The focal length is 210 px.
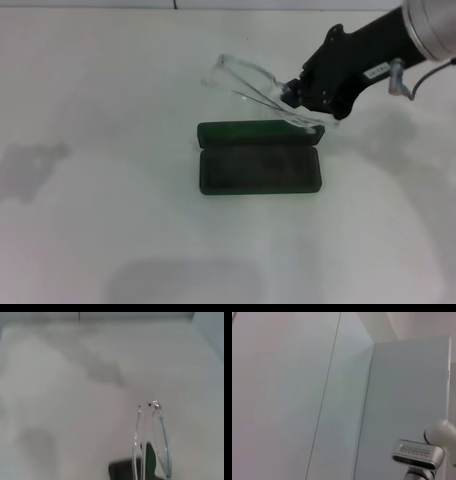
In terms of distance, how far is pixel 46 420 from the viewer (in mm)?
421

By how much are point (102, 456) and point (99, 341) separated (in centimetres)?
38.4

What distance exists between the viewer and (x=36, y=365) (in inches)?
21.37

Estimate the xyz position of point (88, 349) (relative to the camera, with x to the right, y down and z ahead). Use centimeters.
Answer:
(-7.4, -13.4, 61.3)

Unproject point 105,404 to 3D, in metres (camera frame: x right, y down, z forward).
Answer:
(-0.019, 0.018, 0.478)

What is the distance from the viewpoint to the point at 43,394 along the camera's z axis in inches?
18.63

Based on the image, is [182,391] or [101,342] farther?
[101,342]

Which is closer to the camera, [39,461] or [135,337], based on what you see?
[39,461]

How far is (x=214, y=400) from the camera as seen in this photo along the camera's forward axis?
51.9 centimetres

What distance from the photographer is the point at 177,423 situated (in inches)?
18.05

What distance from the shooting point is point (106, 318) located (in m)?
0.71

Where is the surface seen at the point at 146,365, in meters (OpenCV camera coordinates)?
(0.090, -0.088, 0.590)

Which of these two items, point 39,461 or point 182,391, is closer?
point 39,461

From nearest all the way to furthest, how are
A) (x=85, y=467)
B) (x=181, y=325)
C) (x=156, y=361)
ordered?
(x=85, y=467) → (x=156, y=361) → (x=181, y=325)

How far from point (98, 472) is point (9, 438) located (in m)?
0.17

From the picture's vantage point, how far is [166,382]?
54.7cm

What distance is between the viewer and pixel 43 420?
0.42 meters

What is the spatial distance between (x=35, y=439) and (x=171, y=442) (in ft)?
0.85

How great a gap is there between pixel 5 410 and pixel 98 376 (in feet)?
0.73

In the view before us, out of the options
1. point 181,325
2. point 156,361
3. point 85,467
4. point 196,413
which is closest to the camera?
point 85,467

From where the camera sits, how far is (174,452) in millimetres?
406

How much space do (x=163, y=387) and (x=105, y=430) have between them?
0.655 feet

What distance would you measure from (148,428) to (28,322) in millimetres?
493
